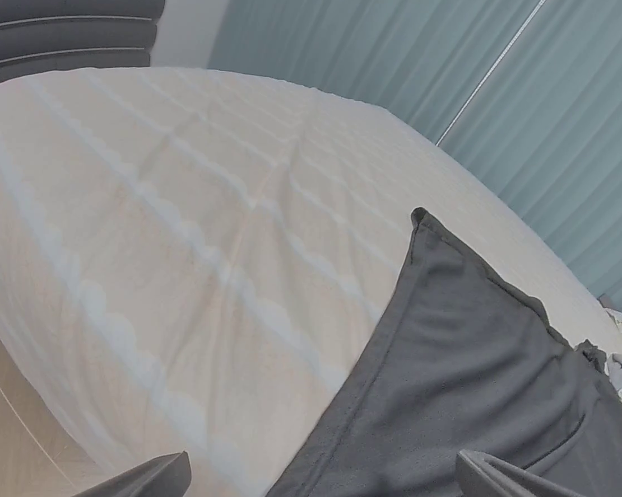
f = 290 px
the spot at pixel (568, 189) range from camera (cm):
118.8
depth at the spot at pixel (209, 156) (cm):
27.5
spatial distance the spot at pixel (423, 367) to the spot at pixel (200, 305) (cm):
15.0
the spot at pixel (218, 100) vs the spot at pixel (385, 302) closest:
spot at pixel (385, 302)
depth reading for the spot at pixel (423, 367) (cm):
17.8
